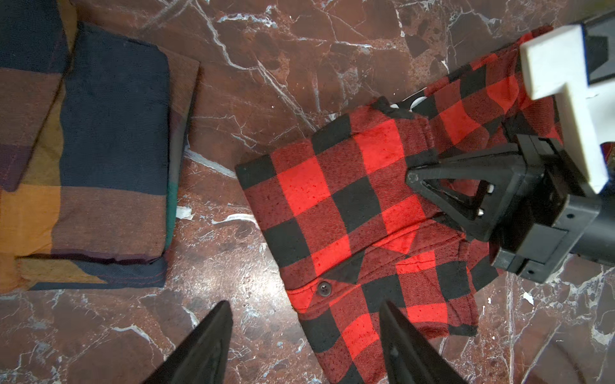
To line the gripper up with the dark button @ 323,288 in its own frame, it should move 1.9 cm to the right and 8.3 cm down.
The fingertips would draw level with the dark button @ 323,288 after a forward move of 8.4 cm.
